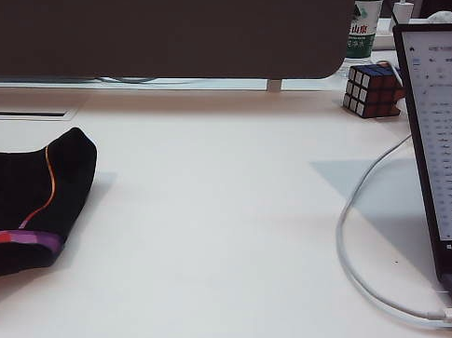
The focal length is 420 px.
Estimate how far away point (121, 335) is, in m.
0.28
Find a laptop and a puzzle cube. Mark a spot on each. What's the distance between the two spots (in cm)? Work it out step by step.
Laptop: pixel (431, 48), depth ≈ 36.1 cm
Puzzle cube: pixel (374, 89), depth ≈ 62.7 cm
Offset in the image plane ≈ 8.9 cm
Depth offset = 62.7 − 36.1 = 26.6 cm
Straight-line distance = √(offset in the image plane² + depth offset²) = √(8.9² + 26.6²) = 28.0 cm
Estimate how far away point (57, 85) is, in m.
0.77
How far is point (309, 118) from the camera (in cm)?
63.8
